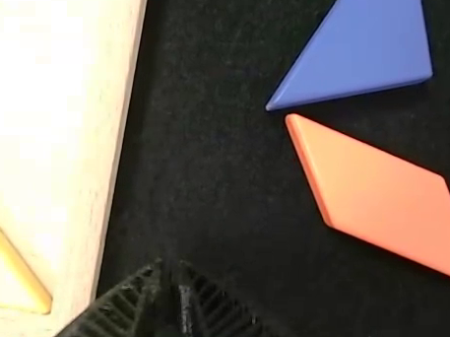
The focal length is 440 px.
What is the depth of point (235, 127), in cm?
13.7
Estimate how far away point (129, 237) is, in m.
0.137
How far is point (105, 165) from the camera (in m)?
0.133
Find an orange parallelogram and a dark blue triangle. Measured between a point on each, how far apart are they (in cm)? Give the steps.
Orange parallelogram: pixel (383, 198), depth: about 13.2 cm
Dark blue triangle: pixel (361, 49), depth: about 12.9 cm
Difference across the image: about 4.4 cm
Depth difference = 13.2 - 12.9 = 0.3 cm
Straight-line distance = sqrt(difference across the image^2 + depth difference^2) = sqrt(4.4^2 + 0.3^2) = 4.4 cm
